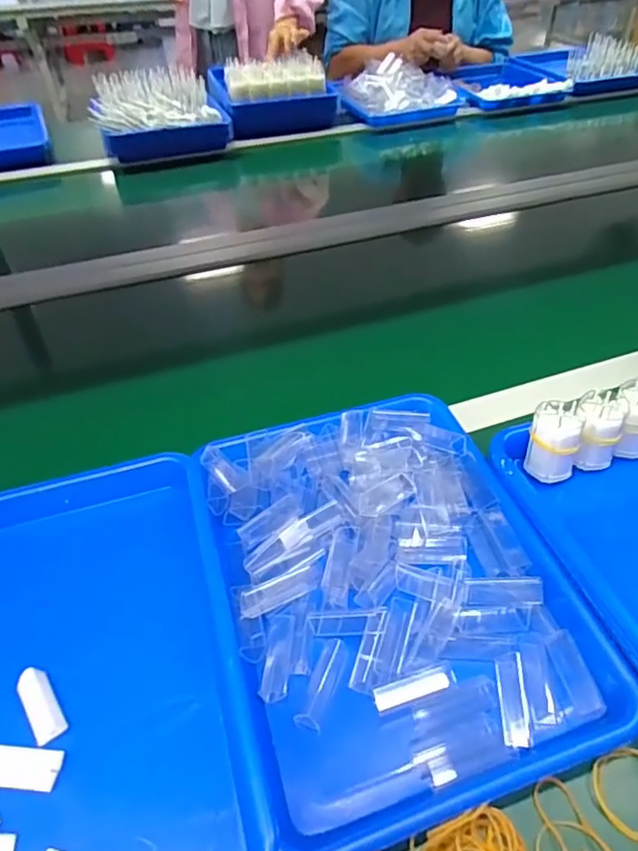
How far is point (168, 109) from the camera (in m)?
1.173
